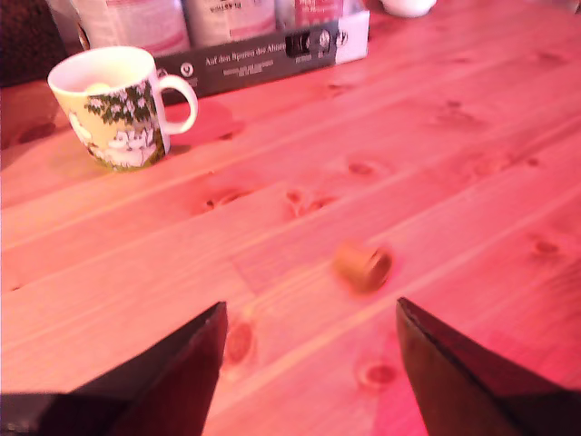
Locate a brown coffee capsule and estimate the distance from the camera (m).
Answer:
(363, 265), 0.284 m

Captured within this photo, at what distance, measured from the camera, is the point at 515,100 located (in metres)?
0.431

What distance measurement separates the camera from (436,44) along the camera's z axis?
0.534m

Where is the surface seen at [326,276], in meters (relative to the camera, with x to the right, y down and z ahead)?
(0.023, 0.038, 0.278)

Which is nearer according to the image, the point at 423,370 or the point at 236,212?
the point at 423,370

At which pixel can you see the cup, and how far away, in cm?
(113, 107), 31.6 cm

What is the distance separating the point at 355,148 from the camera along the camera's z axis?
38.1cm

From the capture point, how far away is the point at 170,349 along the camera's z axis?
3.77 inches

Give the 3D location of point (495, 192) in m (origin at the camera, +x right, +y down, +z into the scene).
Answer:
(0.164, -0.024, 0.333)

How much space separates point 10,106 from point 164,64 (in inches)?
7.42

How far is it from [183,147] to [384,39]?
1.071ft

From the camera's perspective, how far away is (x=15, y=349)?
0.248 meters

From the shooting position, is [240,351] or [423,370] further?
[240,351]

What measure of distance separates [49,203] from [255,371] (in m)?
0.229

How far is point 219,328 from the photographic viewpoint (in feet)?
0.387

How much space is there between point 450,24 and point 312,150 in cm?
35.3

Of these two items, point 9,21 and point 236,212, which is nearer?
point 236,212

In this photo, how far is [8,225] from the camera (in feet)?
1.054

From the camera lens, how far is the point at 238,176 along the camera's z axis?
35.7 centimetres
